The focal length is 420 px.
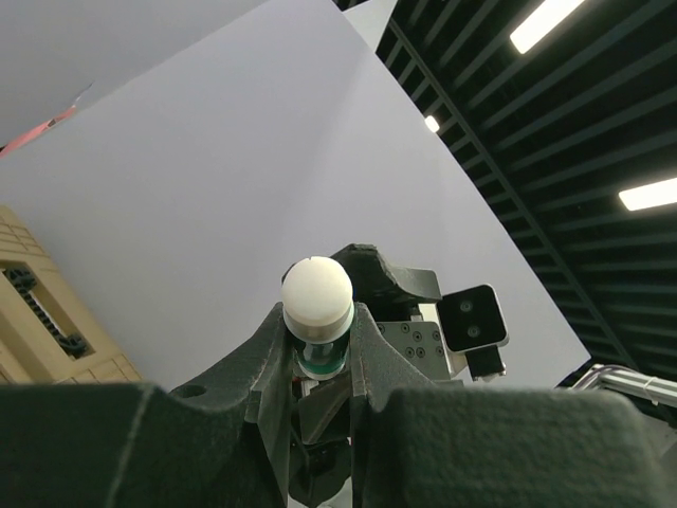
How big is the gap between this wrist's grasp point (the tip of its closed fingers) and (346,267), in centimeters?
3.7

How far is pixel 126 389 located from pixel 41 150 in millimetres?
921

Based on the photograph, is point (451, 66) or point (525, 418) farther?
point (451, 66)

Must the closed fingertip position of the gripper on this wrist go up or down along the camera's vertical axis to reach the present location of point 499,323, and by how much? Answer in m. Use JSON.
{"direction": "down", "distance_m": 0.024}

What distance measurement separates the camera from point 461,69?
2437mm

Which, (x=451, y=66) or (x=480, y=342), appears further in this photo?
(x=451, y=66)

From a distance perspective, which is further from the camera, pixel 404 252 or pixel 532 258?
pixel 532 258

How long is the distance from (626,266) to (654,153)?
742mm

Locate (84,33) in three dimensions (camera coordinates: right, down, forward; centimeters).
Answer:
(-40.0, -35.0, 63.6)

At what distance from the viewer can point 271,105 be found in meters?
0.81

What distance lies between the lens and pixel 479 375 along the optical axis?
28.4cm

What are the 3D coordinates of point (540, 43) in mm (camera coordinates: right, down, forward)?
(893, -971, 1851)

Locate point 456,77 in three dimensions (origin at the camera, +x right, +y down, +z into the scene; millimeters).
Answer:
(695, -1101, 2505)

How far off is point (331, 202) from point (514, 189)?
216.2 cm

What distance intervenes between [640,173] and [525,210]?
29.60 inches

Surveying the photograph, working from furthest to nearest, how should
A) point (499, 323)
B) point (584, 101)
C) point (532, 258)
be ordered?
point (532, 258) > point (584, 101) > point (499, 323)

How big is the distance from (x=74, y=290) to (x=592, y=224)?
249.6 cm

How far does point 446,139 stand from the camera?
9.614 ft

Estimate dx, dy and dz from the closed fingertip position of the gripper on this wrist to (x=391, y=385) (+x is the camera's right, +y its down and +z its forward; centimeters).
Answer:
(1.6, 0.5, -7.1)

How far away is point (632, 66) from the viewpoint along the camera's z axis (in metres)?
1.60

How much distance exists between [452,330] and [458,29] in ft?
7.99

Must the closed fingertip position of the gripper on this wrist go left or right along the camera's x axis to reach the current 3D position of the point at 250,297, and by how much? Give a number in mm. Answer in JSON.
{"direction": "left", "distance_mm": 166}

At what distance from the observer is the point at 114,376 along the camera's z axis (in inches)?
24.34

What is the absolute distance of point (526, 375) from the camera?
2.786 feet

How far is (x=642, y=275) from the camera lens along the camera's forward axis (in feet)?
7.61

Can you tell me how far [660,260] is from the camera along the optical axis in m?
2.13

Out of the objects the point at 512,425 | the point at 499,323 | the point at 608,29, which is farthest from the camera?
the point at 608,29
